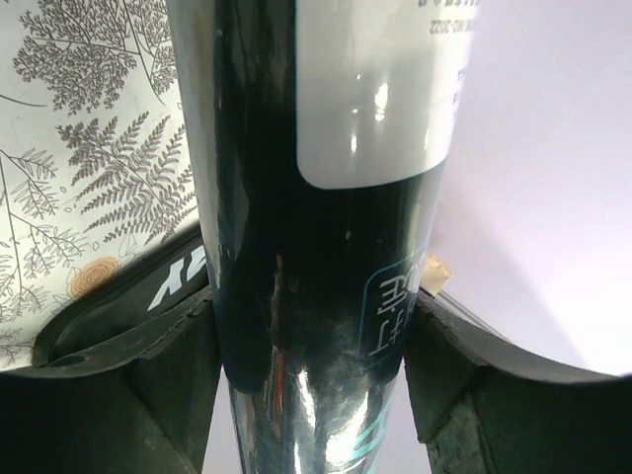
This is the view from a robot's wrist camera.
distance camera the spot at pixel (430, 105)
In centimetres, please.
~7.6 cm
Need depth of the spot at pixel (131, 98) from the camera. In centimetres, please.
~21.8 cm
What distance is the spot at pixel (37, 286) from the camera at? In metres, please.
~0.250 m
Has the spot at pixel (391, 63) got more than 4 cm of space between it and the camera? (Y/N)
Y
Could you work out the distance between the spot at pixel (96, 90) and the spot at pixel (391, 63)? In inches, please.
~7.4 in
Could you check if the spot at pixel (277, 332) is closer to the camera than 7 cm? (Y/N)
N
